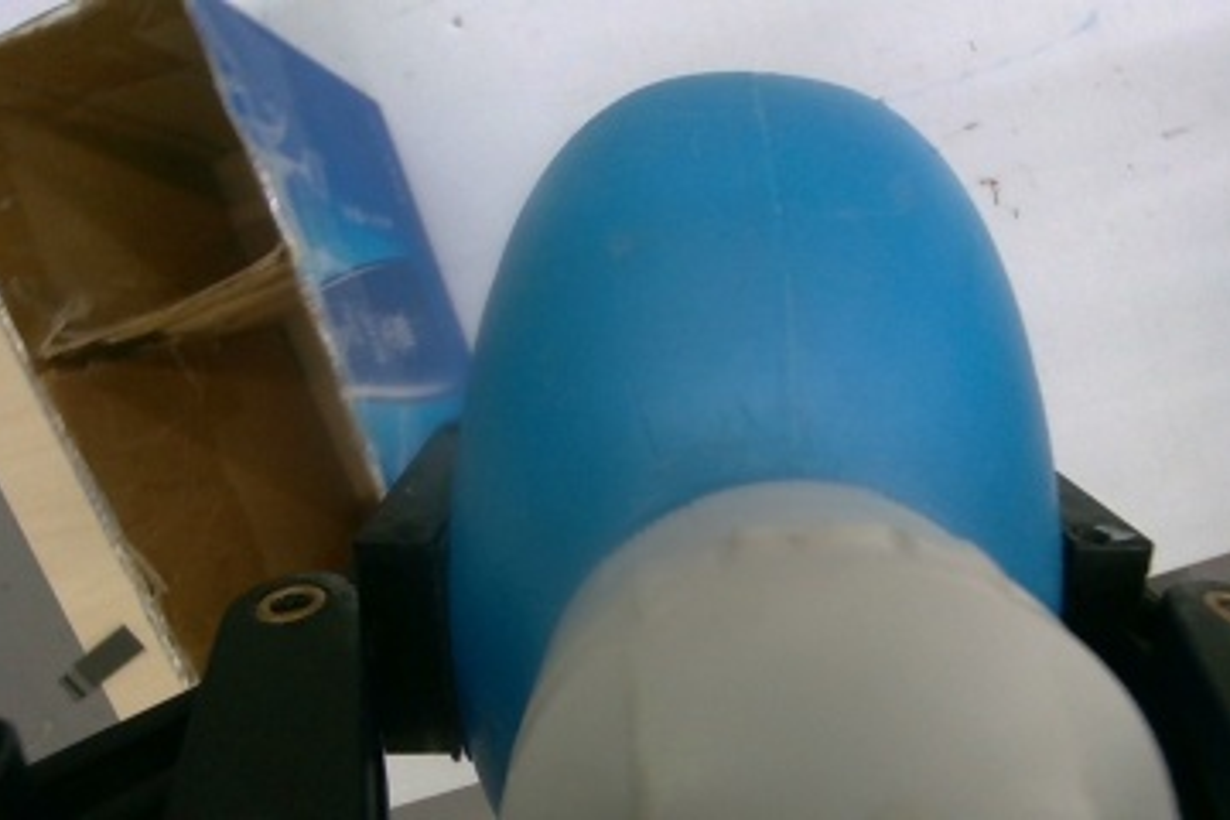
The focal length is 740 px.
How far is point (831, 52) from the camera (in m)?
0.382
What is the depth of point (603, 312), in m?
0.083
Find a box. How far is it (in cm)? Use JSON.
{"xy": [199, 261], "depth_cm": 35.4}
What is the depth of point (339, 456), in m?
0.419
